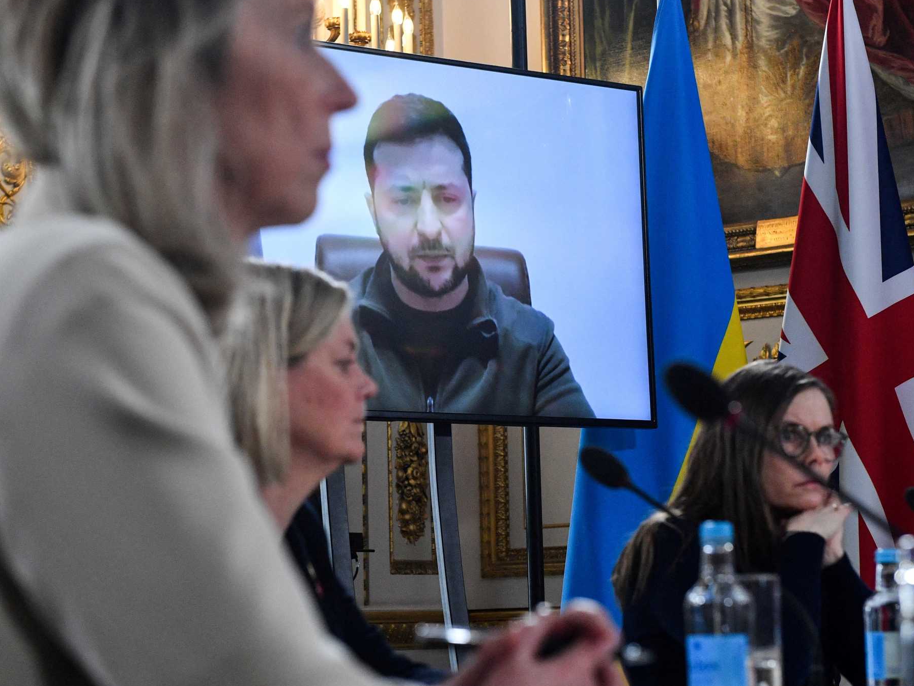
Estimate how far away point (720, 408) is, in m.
1.723
